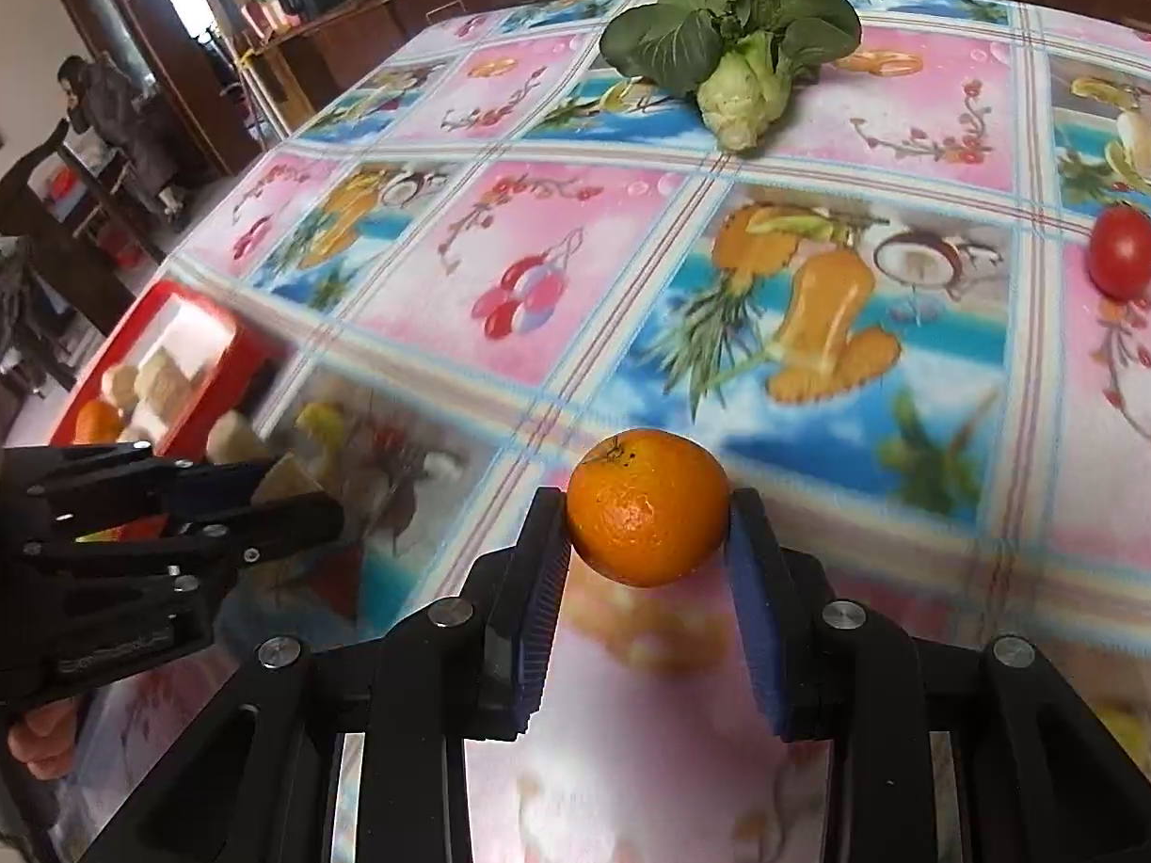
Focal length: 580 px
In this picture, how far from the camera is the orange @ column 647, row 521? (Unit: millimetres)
About 106 millimetres from the camera.

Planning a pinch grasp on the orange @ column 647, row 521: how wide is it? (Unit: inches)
1.3 inches wide.

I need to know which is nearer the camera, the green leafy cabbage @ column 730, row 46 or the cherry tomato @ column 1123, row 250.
It's the cherry tomato.

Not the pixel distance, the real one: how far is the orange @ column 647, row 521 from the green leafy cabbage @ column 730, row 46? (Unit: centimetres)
I'd say 21.5 centimetres.

